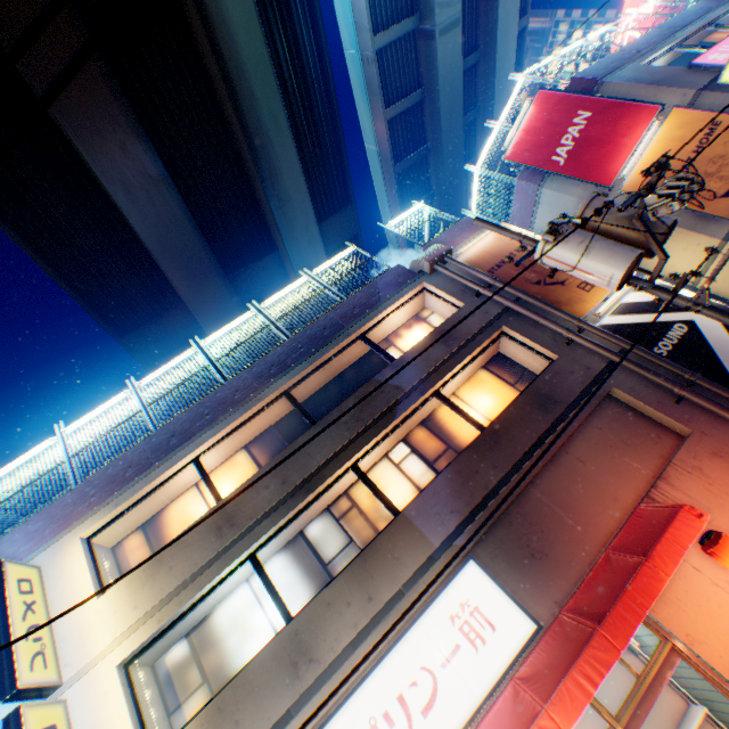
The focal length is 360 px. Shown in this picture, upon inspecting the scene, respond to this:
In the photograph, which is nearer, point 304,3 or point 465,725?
point 465,725

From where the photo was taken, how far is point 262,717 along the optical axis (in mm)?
5902

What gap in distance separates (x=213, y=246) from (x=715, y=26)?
81.9 feet

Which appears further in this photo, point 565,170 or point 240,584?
point 565,170

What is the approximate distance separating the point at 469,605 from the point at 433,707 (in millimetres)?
1584

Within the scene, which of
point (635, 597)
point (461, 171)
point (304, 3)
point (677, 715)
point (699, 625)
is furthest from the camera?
point (461, 171)

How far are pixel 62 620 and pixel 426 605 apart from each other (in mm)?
7210

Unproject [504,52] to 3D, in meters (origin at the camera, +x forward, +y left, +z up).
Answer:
(24.25, -9.28, 20.73)

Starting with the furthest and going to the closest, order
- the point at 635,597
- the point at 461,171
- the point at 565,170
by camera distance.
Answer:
the point at 461,171
the point at 565,170
the point at 635,597

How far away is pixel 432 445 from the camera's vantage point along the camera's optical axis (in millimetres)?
9406

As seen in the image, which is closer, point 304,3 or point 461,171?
point 304,3

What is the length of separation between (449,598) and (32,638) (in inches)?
301

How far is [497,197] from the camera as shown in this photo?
32875 millimetres

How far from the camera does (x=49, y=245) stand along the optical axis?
1670cm

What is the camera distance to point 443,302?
1165 cm

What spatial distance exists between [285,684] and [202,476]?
4670 millimetres

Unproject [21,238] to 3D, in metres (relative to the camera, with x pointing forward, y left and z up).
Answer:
(15.77, 14.86, 5.45)

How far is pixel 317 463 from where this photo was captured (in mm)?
8492

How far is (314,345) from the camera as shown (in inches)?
427

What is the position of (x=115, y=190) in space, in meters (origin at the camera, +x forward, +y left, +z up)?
(15.71, 10.73, 7.49)

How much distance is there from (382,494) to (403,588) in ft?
6.01

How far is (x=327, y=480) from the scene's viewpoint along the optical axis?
26.9ft

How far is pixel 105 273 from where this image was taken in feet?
61.4
